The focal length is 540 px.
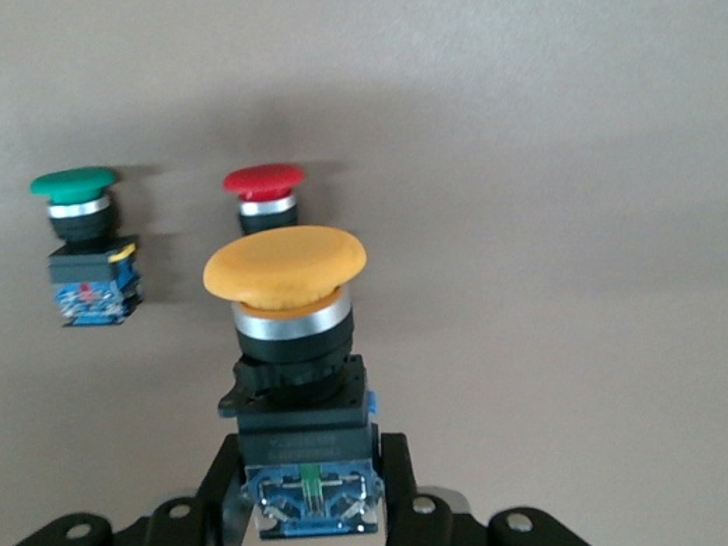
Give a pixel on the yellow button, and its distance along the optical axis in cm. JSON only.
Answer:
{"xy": [287, 268], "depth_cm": 13.0}

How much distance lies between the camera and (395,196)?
0.921ft

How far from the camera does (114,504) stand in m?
0.353

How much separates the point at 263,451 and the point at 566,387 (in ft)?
0.753

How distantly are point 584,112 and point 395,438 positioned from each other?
194 millimetres

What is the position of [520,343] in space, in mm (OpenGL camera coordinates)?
(88, -40, -308)

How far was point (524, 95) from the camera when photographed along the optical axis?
263 millimetres

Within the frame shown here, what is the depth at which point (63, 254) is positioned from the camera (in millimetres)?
269

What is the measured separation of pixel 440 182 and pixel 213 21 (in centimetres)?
13.5

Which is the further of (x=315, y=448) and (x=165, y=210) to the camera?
(x=165, y=210)

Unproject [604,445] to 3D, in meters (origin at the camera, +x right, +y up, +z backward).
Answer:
(0.144, -0.104, -0.329)

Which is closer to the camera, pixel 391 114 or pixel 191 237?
pixel 391 114

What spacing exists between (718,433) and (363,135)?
272 mm

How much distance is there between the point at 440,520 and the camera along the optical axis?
11.2 centimetres

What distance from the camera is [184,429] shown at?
33.2cm

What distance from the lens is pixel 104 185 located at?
0.264 meters

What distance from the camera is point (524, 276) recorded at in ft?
0.965

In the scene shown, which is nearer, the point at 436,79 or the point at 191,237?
the point at 436,79
